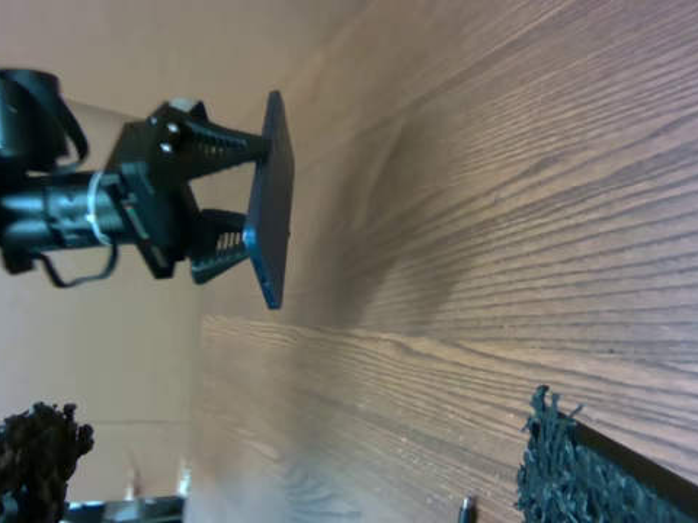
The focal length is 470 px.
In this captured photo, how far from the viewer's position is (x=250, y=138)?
299mm

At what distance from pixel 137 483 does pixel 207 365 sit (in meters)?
0.31

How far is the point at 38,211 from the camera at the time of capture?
0.993 feet

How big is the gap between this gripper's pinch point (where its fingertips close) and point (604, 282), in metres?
0.23

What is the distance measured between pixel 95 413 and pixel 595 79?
1.00m

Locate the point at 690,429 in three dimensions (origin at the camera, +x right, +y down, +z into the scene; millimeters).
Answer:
(154, 76, 228)

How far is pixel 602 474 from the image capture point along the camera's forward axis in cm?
7.7

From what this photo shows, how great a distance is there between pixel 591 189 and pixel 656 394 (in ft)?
0.37

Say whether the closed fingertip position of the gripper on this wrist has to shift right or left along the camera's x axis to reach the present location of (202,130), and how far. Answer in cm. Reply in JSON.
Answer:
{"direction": "left", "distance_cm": 8.7}

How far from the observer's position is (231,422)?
74.4 centimetres

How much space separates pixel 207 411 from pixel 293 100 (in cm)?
58.1

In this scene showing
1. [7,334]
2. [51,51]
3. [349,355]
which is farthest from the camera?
[7,334]

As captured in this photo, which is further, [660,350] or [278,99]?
[278,99]

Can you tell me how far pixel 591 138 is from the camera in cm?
28.6

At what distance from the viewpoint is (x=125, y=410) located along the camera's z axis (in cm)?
94.1

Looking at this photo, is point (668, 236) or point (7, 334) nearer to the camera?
point (668, 236)

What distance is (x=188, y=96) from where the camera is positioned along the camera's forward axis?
81.1cm

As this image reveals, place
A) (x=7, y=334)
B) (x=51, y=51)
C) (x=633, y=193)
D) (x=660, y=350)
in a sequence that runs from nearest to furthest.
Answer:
(x=660, y=350) < (x=633, y=193) < (x=51, y=51) < (x=7, y=334)

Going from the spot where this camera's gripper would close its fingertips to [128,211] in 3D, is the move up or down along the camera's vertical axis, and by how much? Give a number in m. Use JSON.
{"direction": "up", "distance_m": 0.067}

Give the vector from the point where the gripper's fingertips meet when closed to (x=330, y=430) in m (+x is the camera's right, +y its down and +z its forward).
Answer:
(-0.010, 0.141, 0.395)

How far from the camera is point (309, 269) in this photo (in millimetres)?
579

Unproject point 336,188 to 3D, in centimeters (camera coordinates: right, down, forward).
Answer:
(-1.5, -8.4, 54.1)

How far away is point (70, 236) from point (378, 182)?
0.915 feet

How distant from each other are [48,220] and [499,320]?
31.3cm

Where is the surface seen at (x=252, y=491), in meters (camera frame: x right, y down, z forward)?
(-0.134, 0.319, 0.641)

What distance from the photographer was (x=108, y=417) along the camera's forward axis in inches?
36.52
